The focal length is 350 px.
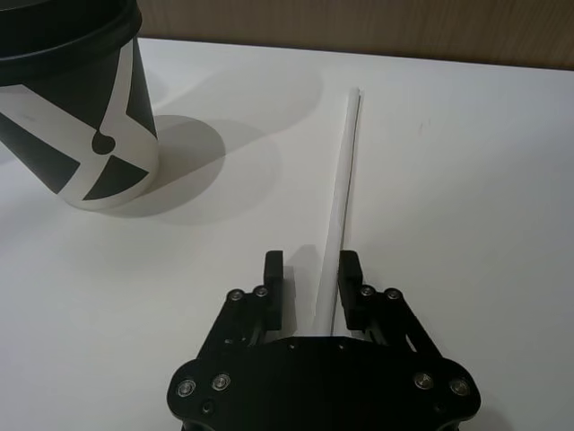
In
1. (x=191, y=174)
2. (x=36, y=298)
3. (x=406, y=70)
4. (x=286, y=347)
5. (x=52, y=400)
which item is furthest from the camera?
(x=406, y=70)

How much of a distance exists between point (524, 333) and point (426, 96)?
19.1cm

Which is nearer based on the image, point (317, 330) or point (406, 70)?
point (317, 330)

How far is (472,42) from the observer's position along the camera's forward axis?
0.958ft

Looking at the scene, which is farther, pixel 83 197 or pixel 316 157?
pixel 316 157

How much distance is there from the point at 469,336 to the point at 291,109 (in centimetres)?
19.0

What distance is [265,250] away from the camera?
0.190 metres

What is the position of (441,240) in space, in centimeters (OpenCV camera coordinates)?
(8.7, 1.4, 19.9)

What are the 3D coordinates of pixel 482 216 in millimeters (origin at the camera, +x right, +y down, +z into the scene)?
(117, 1, 212)

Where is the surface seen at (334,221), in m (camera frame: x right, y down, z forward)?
(0.027, 0.004, 0.203)

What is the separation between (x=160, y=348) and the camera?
0.511 feet

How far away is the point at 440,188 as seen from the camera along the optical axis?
0.225 metres

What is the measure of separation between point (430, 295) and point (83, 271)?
6.97 inches

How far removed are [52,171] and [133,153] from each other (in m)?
0.038

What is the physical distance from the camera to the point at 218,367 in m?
0.111

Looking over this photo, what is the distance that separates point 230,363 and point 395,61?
0.291 metres

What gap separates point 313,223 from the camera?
0.666 feet

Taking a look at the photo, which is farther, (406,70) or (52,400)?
(406,70)

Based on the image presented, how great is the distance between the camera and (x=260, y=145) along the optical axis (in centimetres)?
24.3

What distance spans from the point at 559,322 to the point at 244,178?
185 mm

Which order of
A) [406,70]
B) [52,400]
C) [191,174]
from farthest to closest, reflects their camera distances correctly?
[406,70] > [191,174] > [52,400]

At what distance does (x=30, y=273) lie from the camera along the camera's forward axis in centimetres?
17.9

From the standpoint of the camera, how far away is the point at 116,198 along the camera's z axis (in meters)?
0.200
